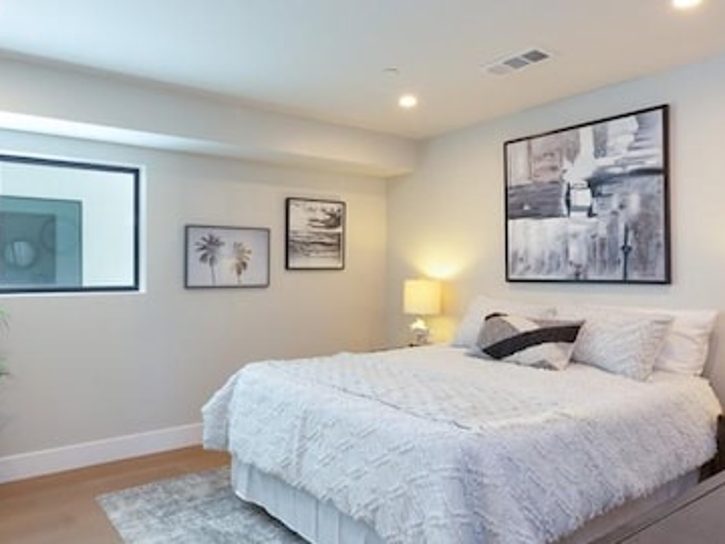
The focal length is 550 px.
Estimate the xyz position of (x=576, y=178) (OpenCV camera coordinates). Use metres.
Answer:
(1.37, -0.62, 3.77)

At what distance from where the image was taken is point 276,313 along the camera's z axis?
4.46 meters

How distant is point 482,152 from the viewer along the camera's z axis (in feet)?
14.3

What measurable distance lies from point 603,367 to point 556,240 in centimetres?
103

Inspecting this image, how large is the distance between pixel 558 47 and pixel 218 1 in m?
1.77

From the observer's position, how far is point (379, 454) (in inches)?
80.4

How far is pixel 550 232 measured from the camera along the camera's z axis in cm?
391

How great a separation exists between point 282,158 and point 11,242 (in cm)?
199

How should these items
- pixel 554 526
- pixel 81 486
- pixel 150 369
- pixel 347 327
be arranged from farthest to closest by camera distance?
pixel 347 327, pixel 150 369, pixel 81 486, pixel 554 526

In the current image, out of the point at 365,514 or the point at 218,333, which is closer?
the point at 365,514

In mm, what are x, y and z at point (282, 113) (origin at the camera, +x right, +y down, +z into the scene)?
(-606, -1166, 3969)

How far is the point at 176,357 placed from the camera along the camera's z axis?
389 centimetres

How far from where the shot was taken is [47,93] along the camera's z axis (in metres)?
2.93

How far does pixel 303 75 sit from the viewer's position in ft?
10.7

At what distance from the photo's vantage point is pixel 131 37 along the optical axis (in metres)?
2.63

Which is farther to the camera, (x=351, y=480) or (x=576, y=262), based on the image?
(x=576, y=262)

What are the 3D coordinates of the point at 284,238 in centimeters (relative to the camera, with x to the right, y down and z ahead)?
(-67, -28, 450)

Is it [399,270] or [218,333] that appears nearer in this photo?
[218,333]

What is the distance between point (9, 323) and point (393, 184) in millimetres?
3345

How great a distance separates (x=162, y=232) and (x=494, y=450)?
2.84 metres

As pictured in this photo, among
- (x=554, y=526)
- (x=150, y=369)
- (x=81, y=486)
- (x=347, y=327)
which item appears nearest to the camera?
(x=554, y=526)

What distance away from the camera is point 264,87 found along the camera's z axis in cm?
344

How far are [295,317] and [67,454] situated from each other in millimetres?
1981
